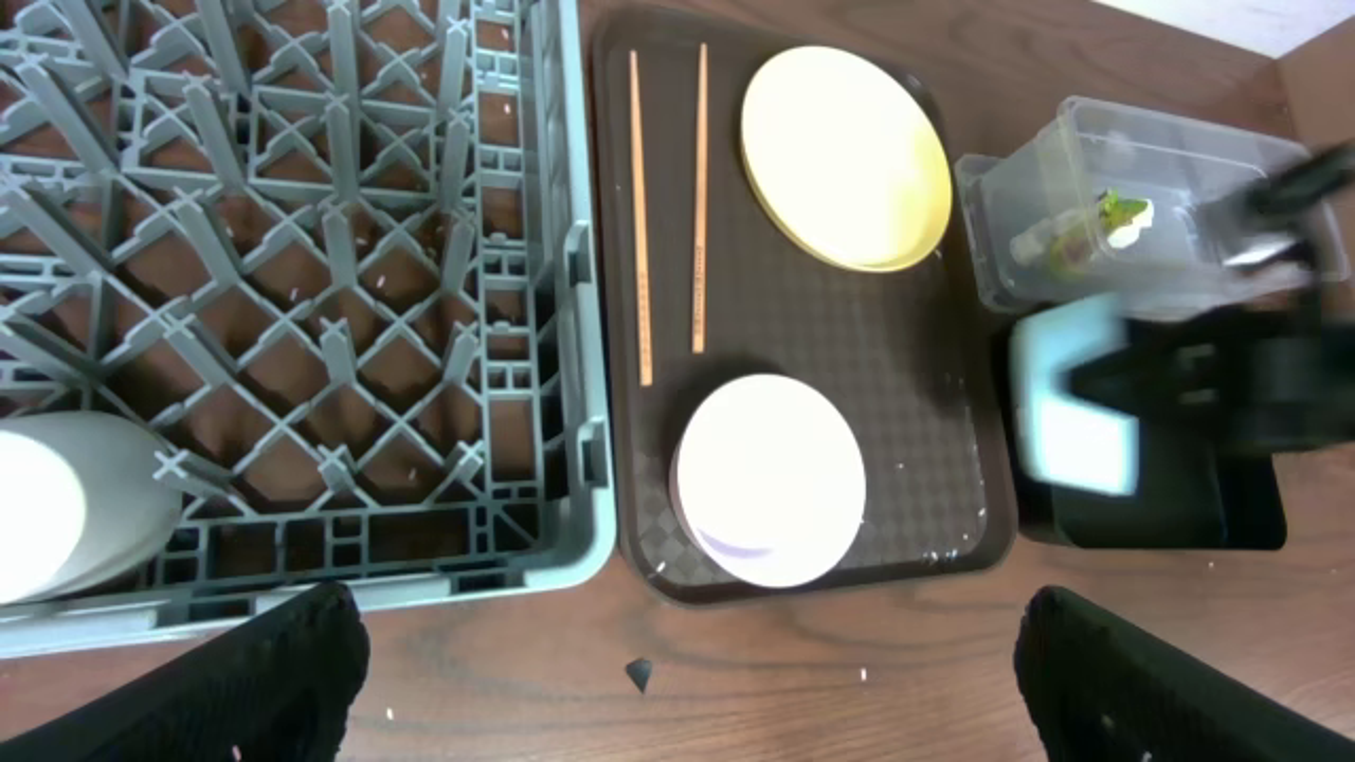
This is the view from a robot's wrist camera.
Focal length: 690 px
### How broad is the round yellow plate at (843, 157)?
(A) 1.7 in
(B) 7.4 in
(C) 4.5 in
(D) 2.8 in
(B)

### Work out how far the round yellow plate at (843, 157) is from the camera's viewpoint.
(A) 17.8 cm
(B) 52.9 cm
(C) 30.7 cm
(B)

